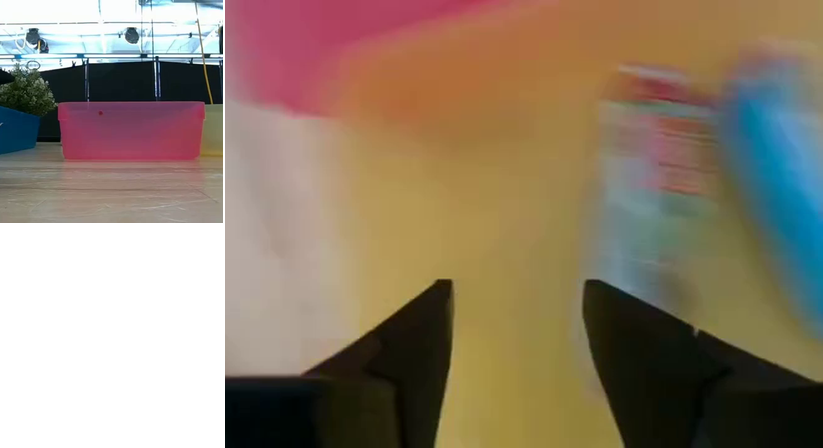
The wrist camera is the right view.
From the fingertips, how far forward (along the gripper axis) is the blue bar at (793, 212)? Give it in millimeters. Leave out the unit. 47
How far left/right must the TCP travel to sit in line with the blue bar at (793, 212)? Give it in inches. right by 4.2
